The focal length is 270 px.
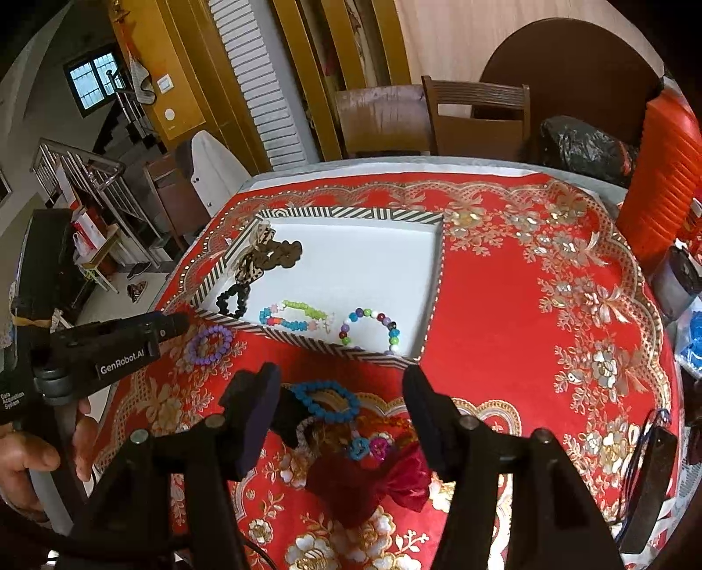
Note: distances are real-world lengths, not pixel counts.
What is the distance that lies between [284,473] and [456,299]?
275 mm

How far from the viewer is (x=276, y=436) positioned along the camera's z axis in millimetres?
252

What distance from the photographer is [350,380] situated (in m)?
0.275

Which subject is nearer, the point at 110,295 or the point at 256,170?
the point at 256,170

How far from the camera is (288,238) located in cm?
44.8

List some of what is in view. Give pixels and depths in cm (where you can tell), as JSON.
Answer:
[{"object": "striped-rim white tray", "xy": [432, 303], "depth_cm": 27.7}, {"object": "colourful bead necklace", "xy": [299, 316]}, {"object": "multicolour bead bracelet", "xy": [373, 329]}, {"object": "dark red bow", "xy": [373, 482], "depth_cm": 20.0}, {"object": "blue bead bracelet", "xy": [327, 400]}, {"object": "purple bead bracelet", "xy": [214, 344]}]

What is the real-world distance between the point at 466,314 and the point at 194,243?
1.859 ft

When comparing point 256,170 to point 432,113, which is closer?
point 432,113

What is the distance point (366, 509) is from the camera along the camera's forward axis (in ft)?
0.613

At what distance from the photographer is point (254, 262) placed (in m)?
0.398

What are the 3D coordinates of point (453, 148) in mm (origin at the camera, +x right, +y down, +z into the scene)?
(397, -527, 767)

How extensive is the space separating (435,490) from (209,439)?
0.710ft

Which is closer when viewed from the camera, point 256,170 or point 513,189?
point 513,189

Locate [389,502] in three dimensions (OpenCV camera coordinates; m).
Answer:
(0.046, 0.183, 0.190)

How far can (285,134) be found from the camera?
1.022 meters

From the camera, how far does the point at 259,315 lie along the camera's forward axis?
357mm

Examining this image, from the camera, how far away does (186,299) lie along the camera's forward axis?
42.4 cm

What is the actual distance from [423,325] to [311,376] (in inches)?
5.37
